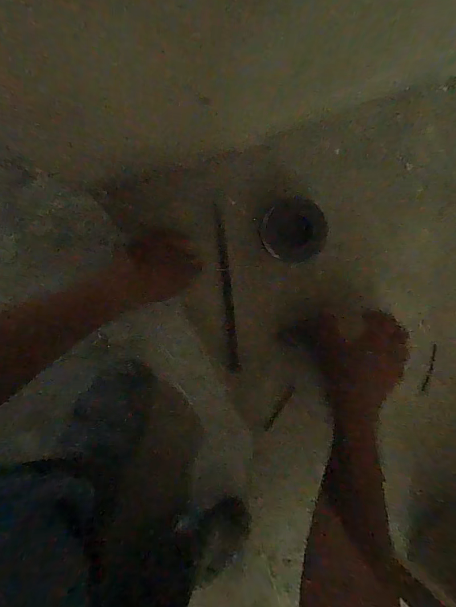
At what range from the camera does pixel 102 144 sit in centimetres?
47.4

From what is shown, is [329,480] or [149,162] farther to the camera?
[149,162]

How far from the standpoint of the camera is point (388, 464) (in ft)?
2.052

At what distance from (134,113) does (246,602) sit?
0.690 meters

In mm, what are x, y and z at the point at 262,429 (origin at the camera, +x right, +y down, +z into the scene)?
(54, 197, 580)

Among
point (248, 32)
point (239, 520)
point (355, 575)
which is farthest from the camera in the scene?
point (239, 520)

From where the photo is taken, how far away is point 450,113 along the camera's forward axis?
0.510 m

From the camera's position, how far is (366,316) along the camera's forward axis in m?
0.542

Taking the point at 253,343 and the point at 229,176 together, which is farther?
the point at 253,343

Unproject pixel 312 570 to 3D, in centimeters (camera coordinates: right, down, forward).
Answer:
(8.1, 25.6, 36.0)

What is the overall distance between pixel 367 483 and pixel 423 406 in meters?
0.286

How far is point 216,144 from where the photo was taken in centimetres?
51.9

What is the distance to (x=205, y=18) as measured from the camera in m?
0.451

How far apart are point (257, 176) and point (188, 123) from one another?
124mm

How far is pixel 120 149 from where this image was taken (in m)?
0.485

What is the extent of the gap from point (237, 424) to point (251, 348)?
12.1 centimetres

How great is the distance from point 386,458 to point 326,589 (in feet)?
1.087

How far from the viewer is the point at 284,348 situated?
23.09 inches

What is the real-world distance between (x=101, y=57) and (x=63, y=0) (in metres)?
0.063

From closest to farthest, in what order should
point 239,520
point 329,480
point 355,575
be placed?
point 355,575
point 329,480
point 239,520

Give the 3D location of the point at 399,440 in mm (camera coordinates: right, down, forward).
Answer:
(288, 230, 622)

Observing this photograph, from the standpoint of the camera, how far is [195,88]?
0.489 m

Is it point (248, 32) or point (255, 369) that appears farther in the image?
point (255, 369)
